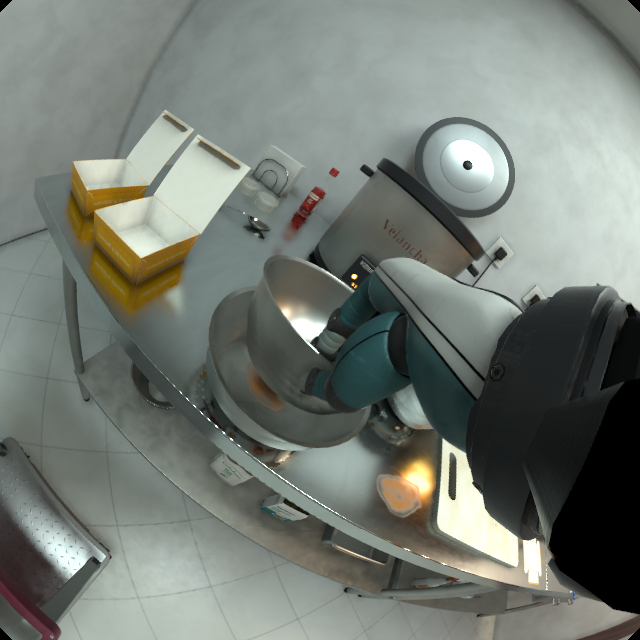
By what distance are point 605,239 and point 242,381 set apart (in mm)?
1283

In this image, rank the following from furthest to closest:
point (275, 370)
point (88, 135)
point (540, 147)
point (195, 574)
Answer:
point (88, 135) → point (195, 574) → point (540, 147) → point (275, 370)

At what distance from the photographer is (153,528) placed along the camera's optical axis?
2.139 feet

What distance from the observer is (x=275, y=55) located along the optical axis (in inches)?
27.83

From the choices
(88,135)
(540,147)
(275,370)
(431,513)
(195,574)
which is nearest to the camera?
(275,370)

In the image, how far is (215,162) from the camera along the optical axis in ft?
1.060

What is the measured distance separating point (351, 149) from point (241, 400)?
0.906 m

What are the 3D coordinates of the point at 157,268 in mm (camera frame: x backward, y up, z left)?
(-305, 68, 215)

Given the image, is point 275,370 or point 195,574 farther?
point 195,574

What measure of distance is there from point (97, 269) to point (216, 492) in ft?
2.635

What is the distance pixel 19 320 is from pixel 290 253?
1.383m

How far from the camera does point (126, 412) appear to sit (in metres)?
0.706

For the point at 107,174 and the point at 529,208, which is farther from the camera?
the point at 529,208

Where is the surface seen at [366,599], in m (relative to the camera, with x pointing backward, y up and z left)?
(-0.826, -1.446, -0.241)

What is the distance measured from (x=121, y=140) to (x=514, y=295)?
229.4cm

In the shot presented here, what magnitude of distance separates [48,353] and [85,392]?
0.330 metres

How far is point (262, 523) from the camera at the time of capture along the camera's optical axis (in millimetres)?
734

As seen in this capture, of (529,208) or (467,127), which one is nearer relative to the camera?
(467,127)

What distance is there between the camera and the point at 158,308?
0.287 metres

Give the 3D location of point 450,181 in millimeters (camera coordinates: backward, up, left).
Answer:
(-677, 424, -400)

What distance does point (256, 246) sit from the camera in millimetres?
522

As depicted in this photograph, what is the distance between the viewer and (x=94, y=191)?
257mm

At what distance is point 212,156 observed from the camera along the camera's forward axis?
12.63 inches
